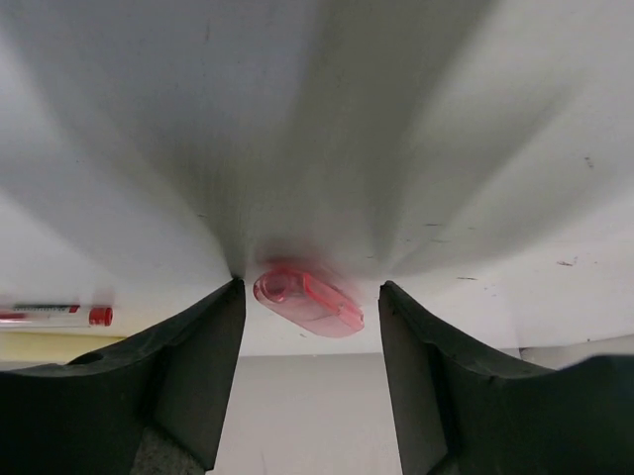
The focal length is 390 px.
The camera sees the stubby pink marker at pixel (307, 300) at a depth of 14 centimeters.
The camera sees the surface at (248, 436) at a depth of 40 centimeters.
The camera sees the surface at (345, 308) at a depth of 17 centimeters.
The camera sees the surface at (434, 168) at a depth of 8 centimeters.
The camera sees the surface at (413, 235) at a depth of 11 centimeters.
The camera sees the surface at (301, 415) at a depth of 42 centimeters.
